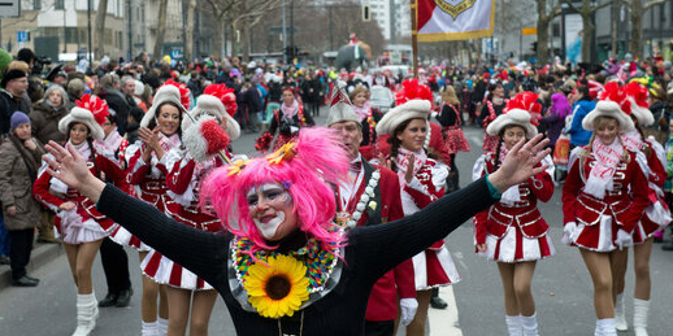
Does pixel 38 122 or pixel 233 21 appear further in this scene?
pixel 233 21

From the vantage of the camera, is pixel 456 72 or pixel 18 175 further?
pixel 456 72

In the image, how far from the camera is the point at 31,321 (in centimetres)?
829

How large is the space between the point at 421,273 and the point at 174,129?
1917 millimetres

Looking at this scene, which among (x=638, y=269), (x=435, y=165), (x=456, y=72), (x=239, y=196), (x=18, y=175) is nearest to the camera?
(x=239, y=196)

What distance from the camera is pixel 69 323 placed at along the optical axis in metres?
8.13

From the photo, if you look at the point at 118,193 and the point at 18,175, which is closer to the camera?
the point at 118,193

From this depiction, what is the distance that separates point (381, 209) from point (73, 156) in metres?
1.85

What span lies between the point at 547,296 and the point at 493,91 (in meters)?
12.0

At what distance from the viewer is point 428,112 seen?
20.5 ft

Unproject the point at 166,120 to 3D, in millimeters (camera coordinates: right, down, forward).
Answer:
(-1081, -307, 6500)

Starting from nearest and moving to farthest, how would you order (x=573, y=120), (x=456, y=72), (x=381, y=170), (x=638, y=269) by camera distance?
(x=381, y=170)
(x=638, y=269)
(x=573, y=120)
(x=456, y=72)

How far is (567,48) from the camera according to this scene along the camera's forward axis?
51.3 meters

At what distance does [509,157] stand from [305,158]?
66 cm

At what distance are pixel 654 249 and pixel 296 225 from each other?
892 cm

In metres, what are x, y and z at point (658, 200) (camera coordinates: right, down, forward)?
(2.25, 0.23, 7.09)

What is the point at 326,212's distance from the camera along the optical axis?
10.8 ft

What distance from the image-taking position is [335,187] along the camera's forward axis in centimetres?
430

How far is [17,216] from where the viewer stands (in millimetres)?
9215

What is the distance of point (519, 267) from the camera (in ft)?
21.5

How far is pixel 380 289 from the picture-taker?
15.9ft

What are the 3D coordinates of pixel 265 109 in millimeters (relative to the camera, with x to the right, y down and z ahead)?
(-2513, -2077, 36121)

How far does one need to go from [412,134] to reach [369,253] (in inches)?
111
